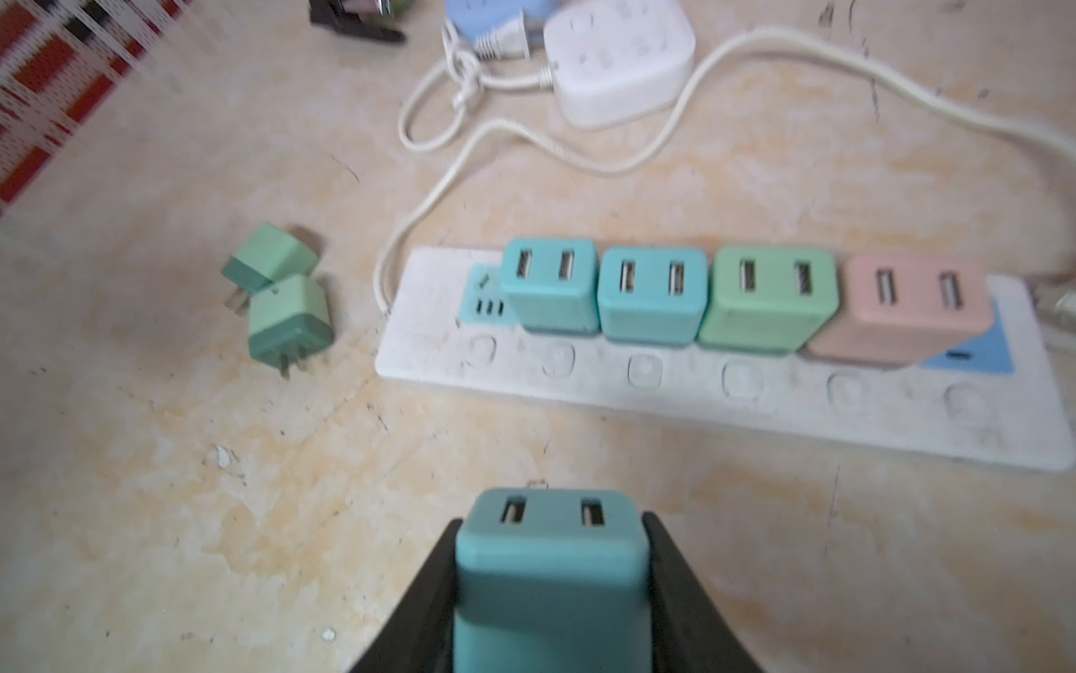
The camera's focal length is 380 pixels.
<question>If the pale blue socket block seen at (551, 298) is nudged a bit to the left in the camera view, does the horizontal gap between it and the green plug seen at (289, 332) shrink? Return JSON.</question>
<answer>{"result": "yes"}</answer>
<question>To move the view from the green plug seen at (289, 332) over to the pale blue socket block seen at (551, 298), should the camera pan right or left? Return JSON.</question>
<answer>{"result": "right"}</answer>
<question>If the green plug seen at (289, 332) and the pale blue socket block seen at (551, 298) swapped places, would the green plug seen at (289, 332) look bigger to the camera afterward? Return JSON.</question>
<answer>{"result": "yes"}</answer>
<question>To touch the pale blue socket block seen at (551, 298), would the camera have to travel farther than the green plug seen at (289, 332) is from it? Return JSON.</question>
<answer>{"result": "no"}</answer>
